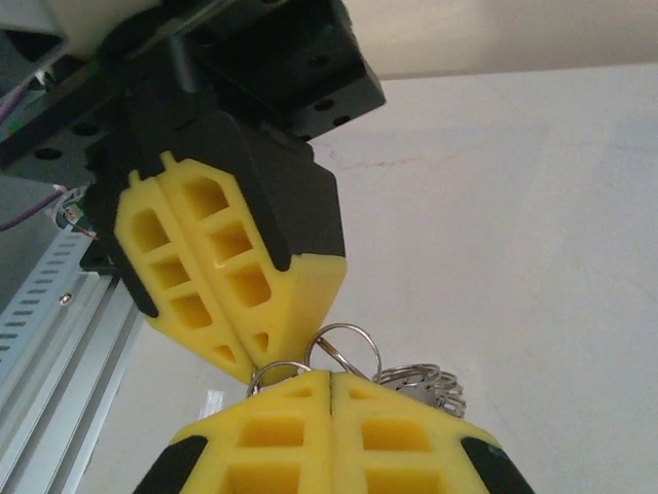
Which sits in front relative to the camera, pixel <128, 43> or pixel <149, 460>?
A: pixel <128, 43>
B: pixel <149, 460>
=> A
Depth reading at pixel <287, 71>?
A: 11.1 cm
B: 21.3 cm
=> A
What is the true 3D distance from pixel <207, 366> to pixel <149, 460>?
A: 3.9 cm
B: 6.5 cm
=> B
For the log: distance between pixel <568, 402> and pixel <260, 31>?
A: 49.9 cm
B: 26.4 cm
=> B
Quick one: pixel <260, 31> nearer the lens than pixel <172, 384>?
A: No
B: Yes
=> B
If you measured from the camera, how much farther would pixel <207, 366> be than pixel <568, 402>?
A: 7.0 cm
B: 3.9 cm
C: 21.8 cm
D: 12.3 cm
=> B
